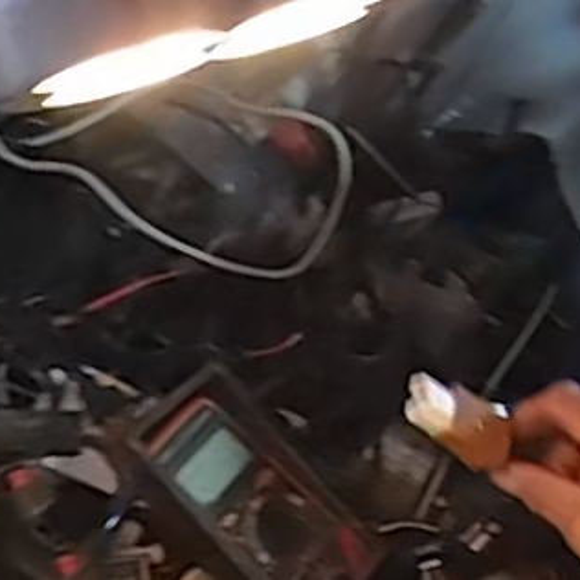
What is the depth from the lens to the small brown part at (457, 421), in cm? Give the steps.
Opposite edges: (405, 400), (511, 446)
True size across the view ≈ 5.9 cm
Size in pixels = sqrt((511 - 405)^2 + (446 - 400)^2) = 116 px
Focal length ≈ 1060 px
Depth = focal length * true size / size in pixels = 1060 * 5.9 / 116 = 53.9 cm
